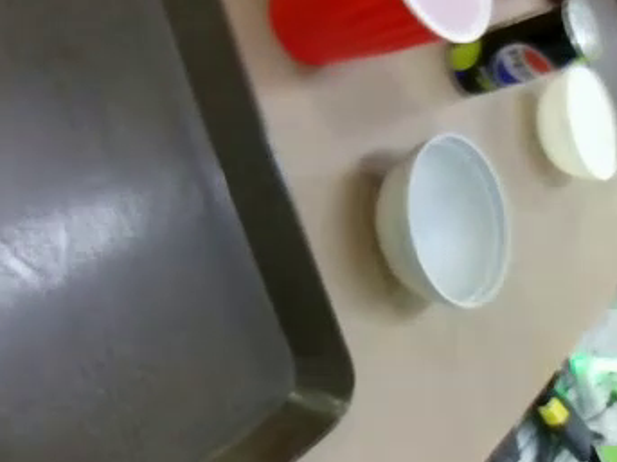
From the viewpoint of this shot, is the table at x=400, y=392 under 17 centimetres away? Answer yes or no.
No.
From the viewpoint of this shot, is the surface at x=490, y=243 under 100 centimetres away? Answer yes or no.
Yes.
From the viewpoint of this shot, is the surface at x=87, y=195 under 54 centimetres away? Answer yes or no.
Yes.
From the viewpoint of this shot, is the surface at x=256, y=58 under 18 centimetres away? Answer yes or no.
No.
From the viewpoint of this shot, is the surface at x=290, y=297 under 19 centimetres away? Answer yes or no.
No.
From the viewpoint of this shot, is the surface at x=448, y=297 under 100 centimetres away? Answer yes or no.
Yes.
